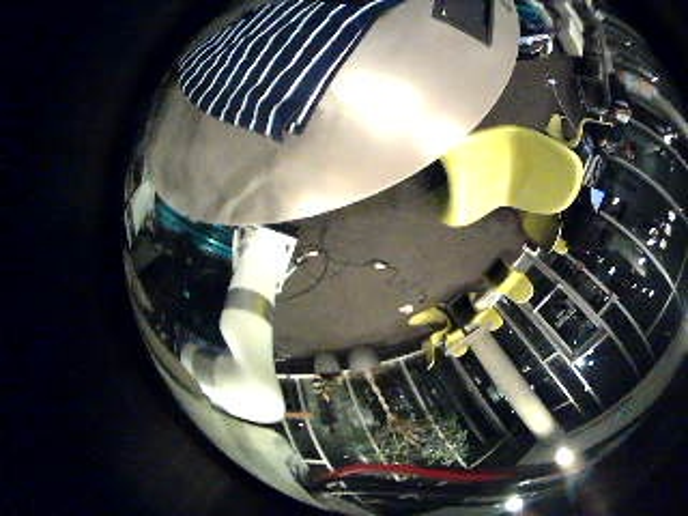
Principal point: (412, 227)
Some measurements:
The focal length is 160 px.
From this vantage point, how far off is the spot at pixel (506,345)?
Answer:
Around 383.5 centimetres
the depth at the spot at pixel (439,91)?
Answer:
Around 21.1 centimetres
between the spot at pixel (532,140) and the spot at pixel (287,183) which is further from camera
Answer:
The spot at pixel (532,140)
